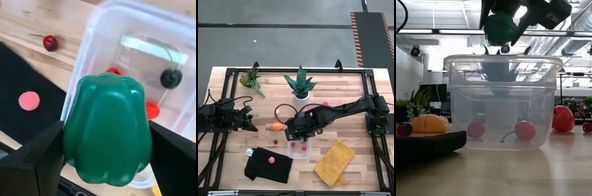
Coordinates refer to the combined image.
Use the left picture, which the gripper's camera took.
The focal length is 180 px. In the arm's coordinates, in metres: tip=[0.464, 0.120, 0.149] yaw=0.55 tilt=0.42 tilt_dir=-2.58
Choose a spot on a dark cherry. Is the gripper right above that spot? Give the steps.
Dark cherry: pixel (171, 79)
Spot straight below the gripper: (106, 129)
Offset right in the image ≈ 0.035 m
Offset up in the image ≈ 0.005 m
Image right, in the arm's axes = (cos(yaw), sin(yaw)) = (cos(0.55), sin(0.55)) = (0.853, 0.523)
Image up, in the arm's axes = (-sin(yaw), cos(yaw)) = (-0.523, 0.853)
Move = offset right × image right + offset up × image up = 0.035 × (0.853, 0.523) + 0.005 × (-0.523, 0.853) = (0.027, 0.023) m
New position = tip + move = (0.464, 0.120) + (0.027, 0.023) = (0.491, 0.143) m
Length of the move = √(0.027² + 0.023²) = 0.035 m
Lined up (within 0.02 m)? 0.035 ≥ 0.02, so no
